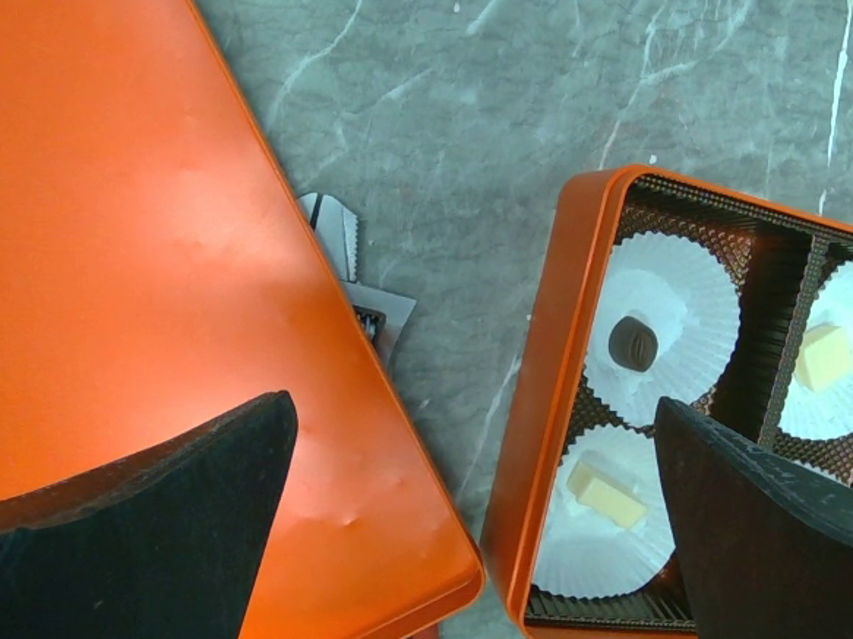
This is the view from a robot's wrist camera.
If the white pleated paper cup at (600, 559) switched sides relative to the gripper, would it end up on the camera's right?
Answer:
no
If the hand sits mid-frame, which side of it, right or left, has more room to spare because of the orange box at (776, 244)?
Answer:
left
